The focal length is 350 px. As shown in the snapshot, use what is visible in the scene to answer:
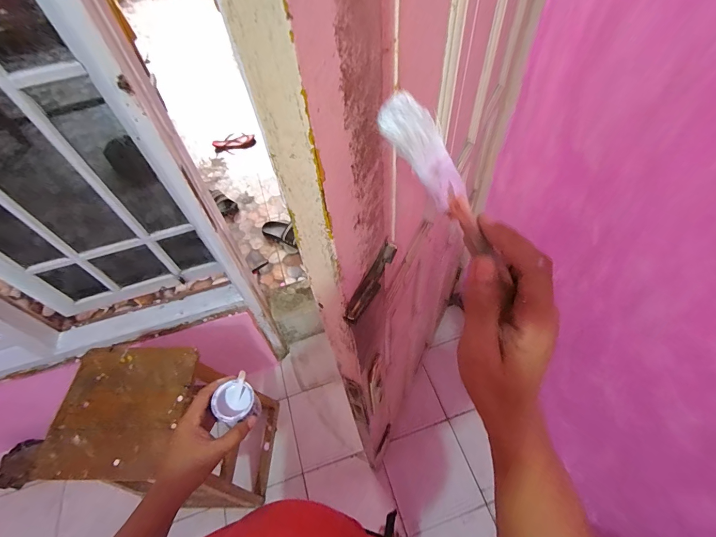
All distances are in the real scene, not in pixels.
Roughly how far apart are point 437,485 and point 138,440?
101.4 cm

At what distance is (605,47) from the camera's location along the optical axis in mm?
668

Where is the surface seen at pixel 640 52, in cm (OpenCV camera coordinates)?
(49.1, -37.5, 61.2)

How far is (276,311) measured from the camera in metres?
1.53

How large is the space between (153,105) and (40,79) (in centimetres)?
22.6

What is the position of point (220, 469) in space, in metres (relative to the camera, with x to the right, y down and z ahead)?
(-0.429, 0.629, 1.101)

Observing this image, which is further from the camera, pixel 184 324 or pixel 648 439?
pixel 184 324

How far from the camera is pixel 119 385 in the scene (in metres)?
0.91

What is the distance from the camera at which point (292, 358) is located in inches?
67.35

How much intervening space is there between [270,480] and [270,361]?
0.48 metres

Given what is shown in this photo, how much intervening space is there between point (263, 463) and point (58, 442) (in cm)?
76.9

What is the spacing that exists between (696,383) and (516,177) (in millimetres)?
623

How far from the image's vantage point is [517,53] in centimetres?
77.8

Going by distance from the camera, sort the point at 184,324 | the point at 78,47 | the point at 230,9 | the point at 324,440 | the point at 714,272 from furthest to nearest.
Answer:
the point at 324,440, the point at 184,324, the point at 78,47, the point at 714,272, the point at 230,9

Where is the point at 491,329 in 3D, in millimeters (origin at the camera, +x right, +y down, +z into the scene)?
(88, 40, 234)

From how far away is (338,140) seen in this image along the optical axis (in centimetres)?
20.1

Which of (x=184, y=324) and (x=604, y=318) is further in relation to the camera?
(x=184, y=324)

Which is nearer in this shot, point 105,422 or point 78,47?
point 78,47

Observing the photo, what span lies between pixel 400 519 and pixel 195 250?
1.28m

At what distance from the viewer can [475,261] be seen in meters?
0.23

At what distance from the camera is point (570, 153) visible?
2.670 feet

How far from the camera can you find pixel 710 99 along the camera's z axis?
0.54 meters

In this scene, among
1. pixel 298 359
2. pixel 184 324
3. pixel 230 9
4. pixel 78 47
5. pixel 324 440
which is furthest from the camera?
pixel 298 359
